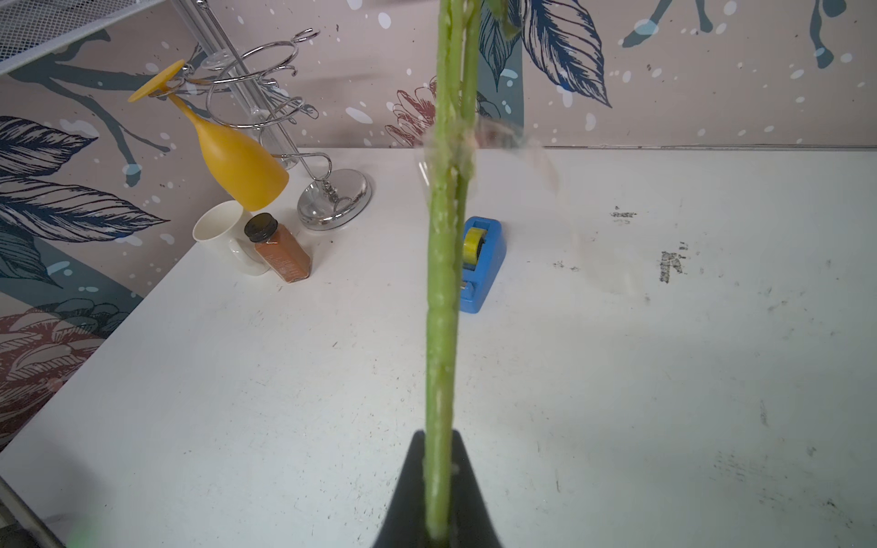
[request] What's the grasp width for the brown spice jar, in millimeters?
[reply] 51
